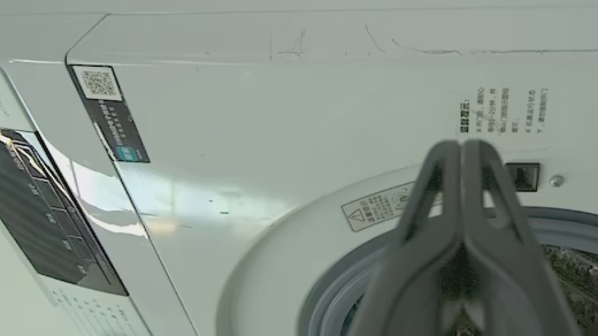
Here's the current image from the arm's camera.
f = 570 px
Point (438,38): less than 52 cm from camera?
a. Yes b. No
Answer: a. Yes
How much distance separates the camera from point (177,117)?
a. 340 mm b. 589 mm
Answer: a. 340 mm
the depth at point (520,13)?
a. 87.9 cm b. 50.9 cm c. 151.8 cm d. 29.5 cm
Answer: d. 29.5 cm
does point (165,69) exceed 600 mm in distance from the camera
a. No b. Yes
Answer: a. No
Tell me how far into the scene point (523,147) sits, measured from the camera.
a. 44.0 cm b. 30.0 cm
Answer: b. 30.0 cm
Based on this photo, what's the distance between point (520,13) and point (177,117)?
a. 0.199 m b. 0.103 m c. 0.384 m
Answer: a. 0.199 m
